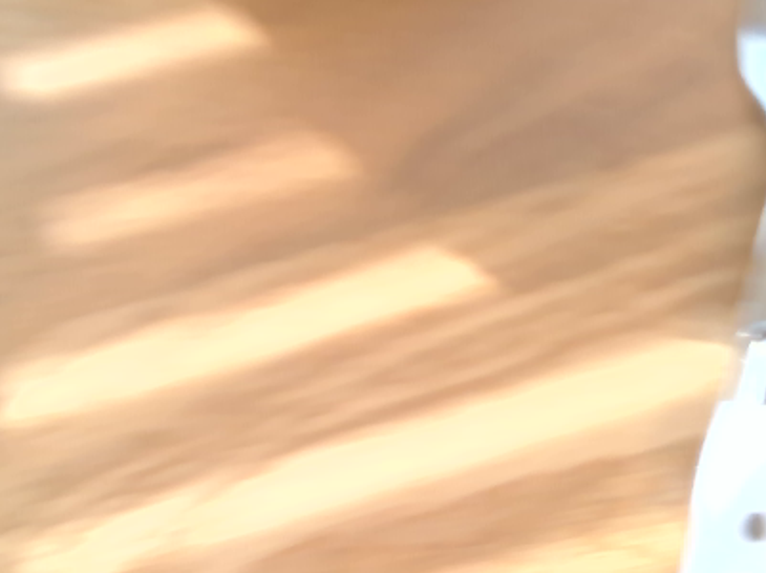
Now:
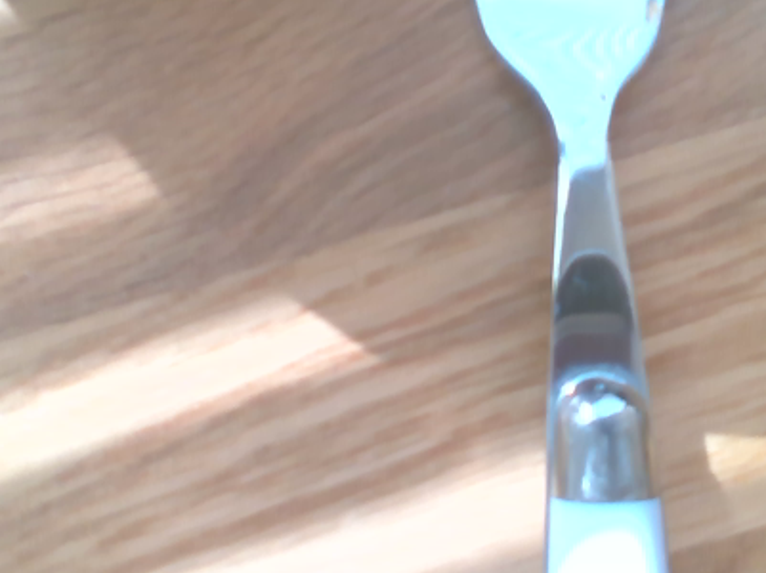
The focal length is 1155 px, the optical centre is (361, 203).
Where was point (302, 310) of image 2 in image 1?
[441, 257]
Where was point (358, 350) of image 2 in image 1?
[484, 286]
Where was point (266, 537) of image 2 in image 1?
[416, 418]
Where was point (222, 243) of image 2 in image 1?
[384, 205]
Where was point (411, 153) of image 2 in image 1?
[521, 140]
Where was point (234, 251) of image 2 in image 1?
[392, 210]
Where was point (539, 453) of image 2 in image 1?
[615, 360]
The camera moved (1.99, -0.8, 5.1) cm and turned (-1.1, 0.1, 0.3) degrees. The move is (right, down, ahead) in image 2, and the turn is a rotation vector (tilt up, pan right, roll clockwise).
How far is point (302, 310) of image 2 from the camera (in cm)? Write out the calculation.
Match in image 1: (441, 257)
Lens distortion: small
Without the rotation = (441, 257) rotated by (1.1, -0.1, -0.3) degrees = (439, 234)
Disparity in x = 439 − 302 = 137 px
Pixels from centre = 439 − 361 = 78 px
Depth = (focal length × move right − pixels from centre × move ahead) / disparity = (1155 × 1.99 − 78 × 5.1) / 137 = (2298.45 − 397.8) / 137 = 1900.65 / 137 = 13.9 cm
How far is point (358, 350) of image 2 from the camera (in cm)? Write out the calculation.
Match in image 1: (484, 286)
Lens distortion: small
Without the rotation = (484, 286) rotated by (1.1, -0.1, -0.3) degrees = (482, 263)
Disparity in x = 482 − 358 = 124 px
Pixels from centre = 482 − 361 = 121 px
Depth = (focal length × move right − pixels from centre × move ahead) / disparity = (1155 × 1.99 − 121 × 5.1) / 124 = (2298.45 − 617.1) / 124 = 1681.35 / 124 = 13.6 cm
